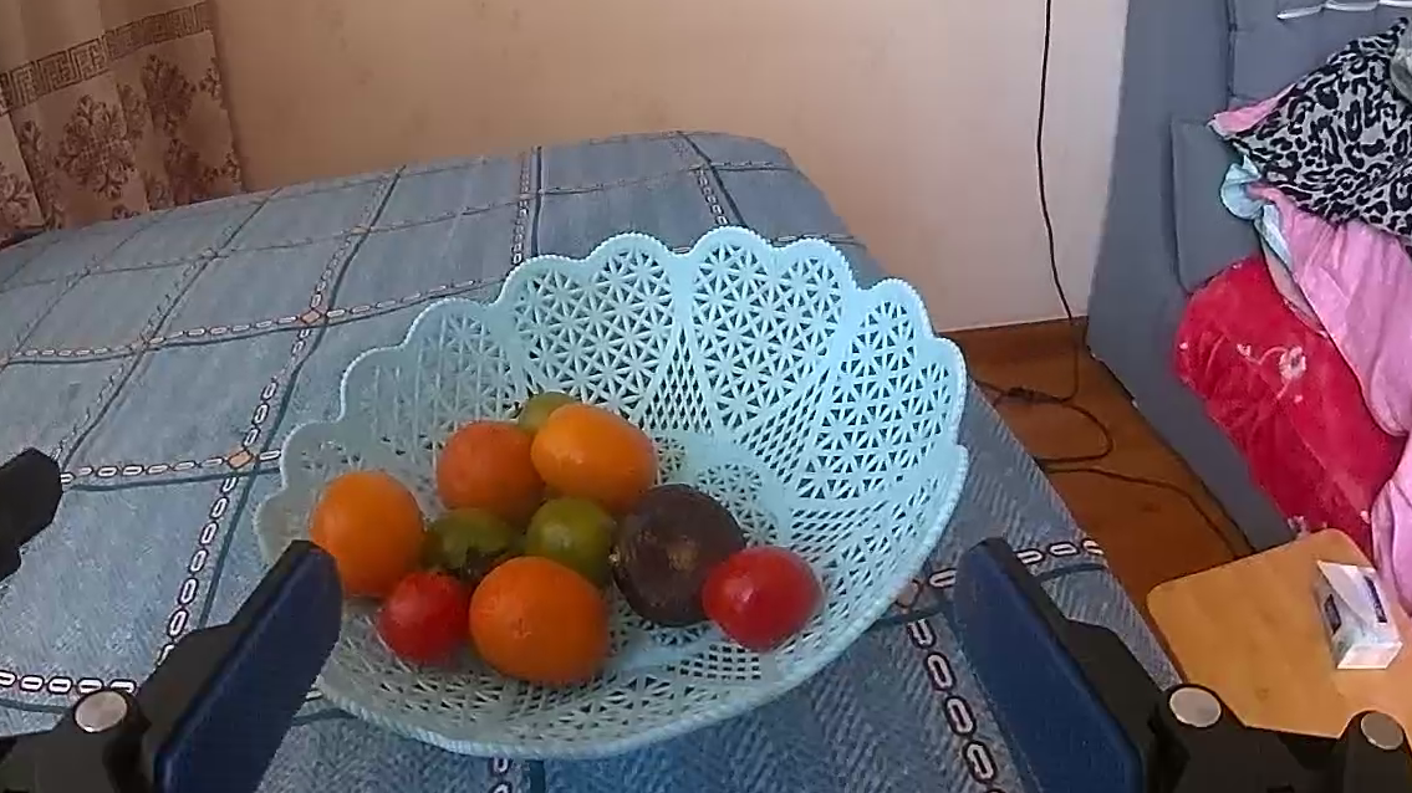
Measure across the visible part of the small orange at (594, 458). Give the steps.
Physical size ≈ 2.7 cm
Opposite edges: (576, 496), (616, 416)
Size in pixels = √((616 - 576)² + (496 - 416)²) = 89 px
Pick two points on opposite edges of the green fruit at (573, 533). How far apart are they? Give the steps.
Physical size ≈ 2.3 cm
Opposite edges: (534, 515), (609, 551)
Size in pixels = √((609 - 534)² + (551 - 515)²) = 83 px
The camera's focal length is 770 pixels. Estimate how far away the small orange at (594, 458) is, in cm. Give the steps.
Distance from the camera = focal length · physical size / size in pixels = 770 · 2.7 / 89 = 23.4 cm
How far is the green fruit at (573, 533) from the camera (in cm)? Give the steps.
Distance from the camera = focal length · physical size / size in pixels = 770 · 2.3 / 83 = 21.3 cm
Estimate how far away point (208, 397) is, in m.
0.336
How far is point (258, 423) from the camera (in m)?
0.308
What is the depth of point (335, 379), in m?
0.329
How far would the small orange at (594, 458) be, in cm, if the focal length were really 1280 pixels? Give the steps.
Distance from the camera = focal length · physical size / size in pixels = 1280 · 2.7 / 89 = 38.8 cm
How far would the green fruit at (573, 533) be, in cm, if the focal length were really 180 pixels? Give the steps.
Distance from the camera = focal length · physical size / size in pixels = 180 · 2.3 / 83 = 5.0 cm
